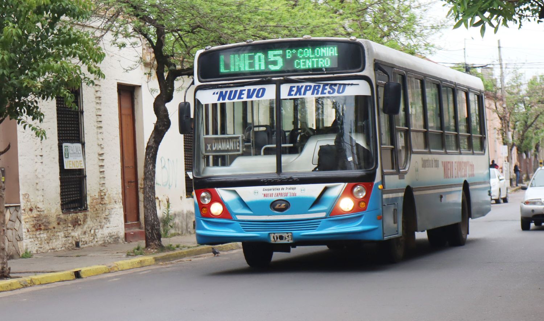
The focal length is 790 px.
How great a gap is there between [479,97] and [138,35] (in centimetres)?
777

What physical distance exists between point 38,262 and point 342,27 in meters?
9.32

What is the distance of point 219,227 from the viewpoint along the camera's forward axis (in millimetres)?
10680

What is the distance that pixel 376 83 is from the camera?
10.5 meters

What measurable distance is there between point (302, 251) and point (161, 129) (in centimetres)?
352

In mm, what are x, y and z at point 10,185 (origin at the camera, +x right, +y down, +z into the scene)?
(-4728, 446, 14375)

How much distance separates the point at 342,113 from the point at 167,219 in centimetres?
864

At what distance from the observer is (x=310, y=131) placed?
10258 millimetres

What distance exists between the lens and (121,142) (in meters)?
18.2

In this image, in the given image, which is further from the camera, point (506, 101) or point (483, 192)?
point (506, 101)

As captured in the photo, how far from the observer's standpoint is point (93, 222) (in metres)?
16.6

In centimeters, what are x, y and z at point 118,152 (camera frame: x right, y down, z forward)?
(-340, -18, 1761)

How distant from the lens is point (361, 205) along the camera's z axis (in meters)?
10.2

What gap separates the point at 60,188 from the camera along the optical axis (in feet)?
51.4

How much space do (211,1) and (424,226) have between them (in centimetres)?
570

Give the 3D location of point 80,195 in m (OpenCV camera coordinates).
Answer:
(-3.97, 0.74, 16.45)

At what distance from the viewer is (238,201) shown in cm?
1056

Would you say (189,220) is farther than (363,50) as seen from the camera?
Yes

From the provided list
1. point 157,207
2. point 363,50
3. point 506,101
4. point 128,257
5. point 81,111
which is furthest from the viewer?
point 506,101

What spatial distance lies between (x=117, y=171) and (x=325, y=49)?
8.35 metres

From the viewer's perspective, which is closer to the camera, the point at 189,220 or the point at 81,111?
the point at 81,111

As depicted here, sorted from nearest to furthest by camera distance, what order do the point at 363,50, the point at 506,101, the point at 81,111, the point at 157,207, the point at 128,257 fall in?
the point at 363,50 → the point at 128,257 → the point at 81,111 → the point at 157,207 → the point at 506,101

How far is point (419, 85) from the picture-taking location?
12531mm
